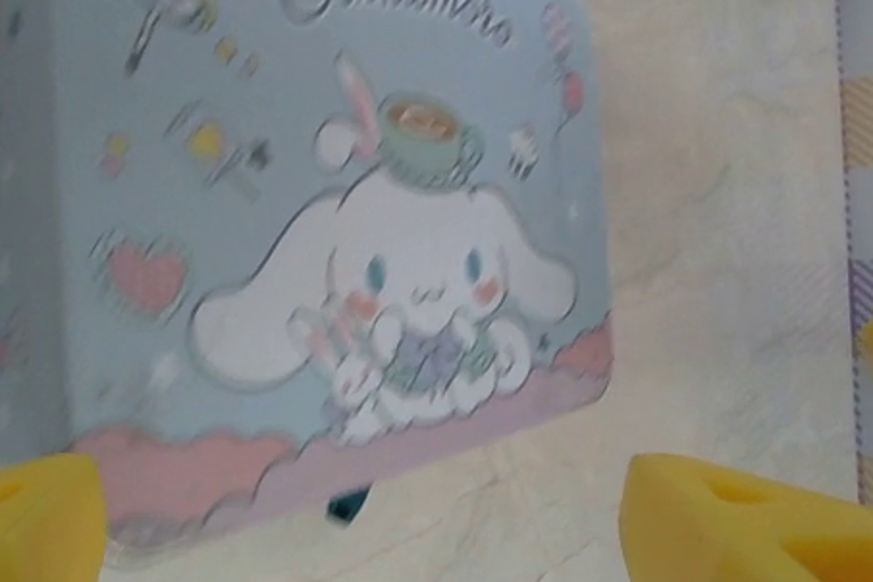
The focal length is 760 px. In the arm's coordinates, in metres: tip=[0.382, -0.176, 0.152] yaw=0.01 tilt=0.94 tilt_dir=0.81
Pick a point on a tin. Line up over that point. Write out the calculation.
Tin: pixel (270, 149)
Spot straight below the gripper: (143, 449)
Offset right in the picture ≈ 0.025 m
Offset up in the picture ≈ 0.058 m
Picture right, in the arm's axes = (cos(yaw), sin(yaw)) = (cos(0.01), sin(0.01)) = (1.000, 0.010)
Picture up, in the arm's axes = (-sin(yaw), cos(yaw)) = (-0.010, 1.000)
Move = offset right × picture right + offset up × picture up = 0.025 × (1.000, 0.010) + 0.058 × (-0.010, 1.000) = (0.024, 0.058) m
Goal = tip + move = (0.382, -0.176) + (0.024, 0.058) = (0.406, -0.118) m
Distance to move = √(0.024² + 0.058²) = 0.063 m
Lined up to begin with (within 0.02 m)? 0.063 ≥ 0.02, so no
